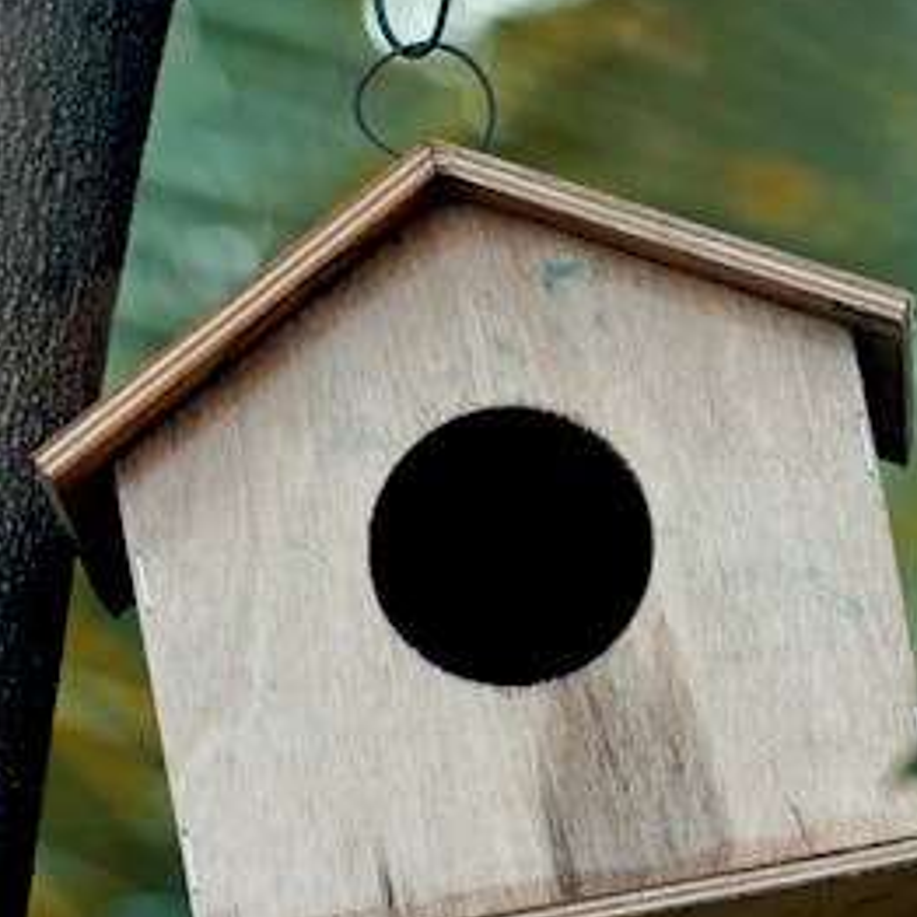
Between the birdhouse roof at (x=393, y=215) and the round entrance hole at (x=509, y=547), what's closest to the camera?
The birdhouse roof sits closer.
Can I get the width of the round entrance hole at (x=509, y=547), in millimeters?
I'd say 64 millimeters.
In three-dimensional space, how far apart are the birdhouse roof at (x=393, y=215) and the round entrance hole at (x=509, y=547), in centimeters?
I'd say 19.8 centimeters.
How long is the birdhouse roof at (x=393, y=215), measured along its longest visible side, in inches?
My estimate is 6.7 inches.
